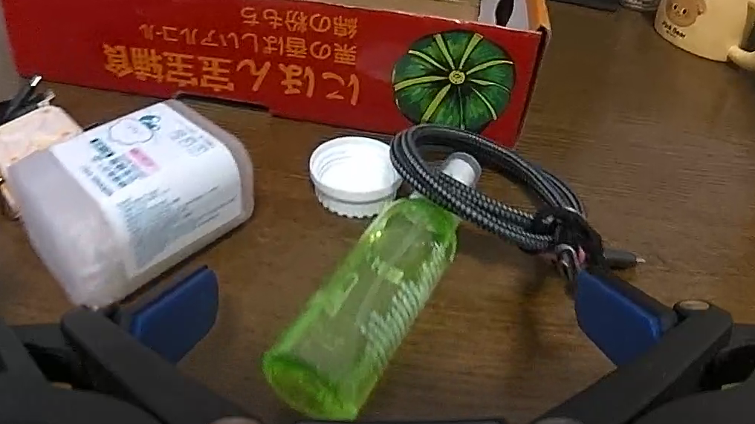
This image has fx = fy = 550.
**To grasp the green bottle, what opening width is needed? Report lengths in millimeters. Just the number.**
30

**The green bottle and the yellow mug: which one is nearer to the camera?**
green bottle

